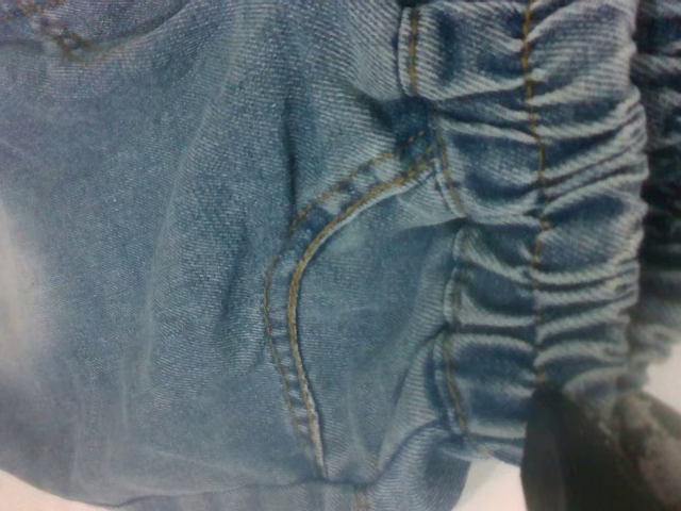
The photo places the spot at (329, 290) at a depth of 6.2 inches.
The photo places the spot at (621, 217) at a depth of 4.6 inches.
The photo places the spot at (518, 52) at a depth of 4.5 inches.
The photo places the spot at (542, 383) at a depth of 5.1 inches.
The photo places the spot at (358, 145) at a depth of 5.4 inches.
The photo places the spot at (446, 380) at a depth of 5.5 inches.
